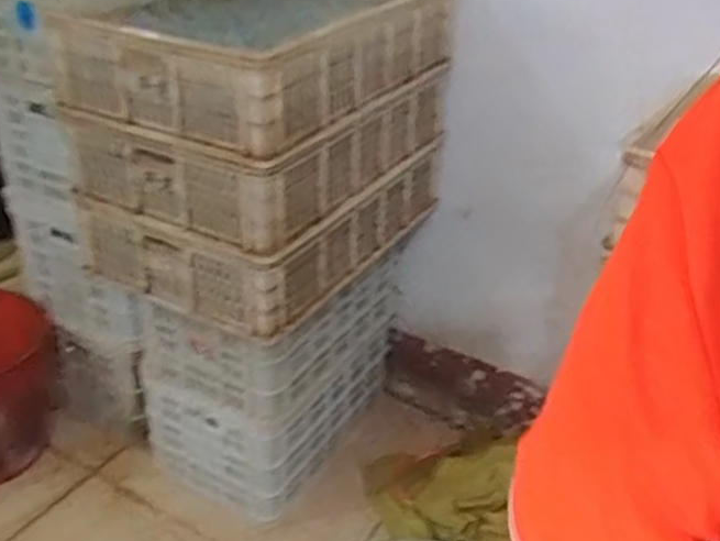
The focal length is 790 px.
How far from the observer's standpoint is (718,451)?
0.257 meters

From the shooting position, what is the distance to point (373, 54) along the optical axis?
1.403 meters

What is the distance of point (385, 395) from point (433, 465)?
28.2cm

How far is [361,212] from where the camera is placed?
4.951 ft

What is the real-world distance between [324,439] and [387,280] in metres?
0.399

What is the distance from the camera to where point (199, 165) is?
4.085ft

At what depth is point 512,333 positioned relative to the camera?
189.2 cm

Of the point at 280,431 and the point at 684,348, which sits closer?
the point at 684,348

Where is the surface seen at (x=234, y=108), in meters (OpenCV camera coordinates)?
(-0.177, -0.229, 1.111)

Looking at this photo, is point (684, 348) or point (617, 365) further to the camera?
point (617, 365)

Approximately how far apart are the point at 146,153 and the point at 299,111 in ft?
0.883

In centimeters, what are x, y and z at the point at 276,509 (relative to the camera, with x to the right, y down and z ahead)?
(-18.8, 53.6, 179.5)

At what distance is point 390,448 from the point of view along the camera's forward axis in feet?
6.577

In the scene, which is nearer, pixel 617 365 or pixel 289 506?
pixel 617 365

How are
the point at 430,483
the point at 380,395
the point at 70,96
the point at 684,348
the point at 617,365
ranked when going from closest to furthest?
1. the point at 684,348
2. the point at 617,365
3. the point at 70,96
4. the point at 430,483
5. the point at 380,395

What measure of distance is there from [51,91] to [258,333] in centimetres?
54.4

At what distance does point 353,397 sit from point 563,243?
0.623 metres

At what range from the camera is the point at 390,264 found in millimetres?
1875

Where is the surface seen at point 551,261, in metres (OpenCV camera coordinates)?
(0.419, -0.021, 1.745)

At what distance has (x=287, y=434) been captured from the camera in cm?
168.4

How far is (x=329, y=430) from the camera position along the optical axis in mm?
1851

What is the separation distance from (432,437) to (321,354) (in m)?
0.528

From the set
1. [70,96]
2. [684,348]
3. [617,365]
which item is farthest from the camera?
[70,96]
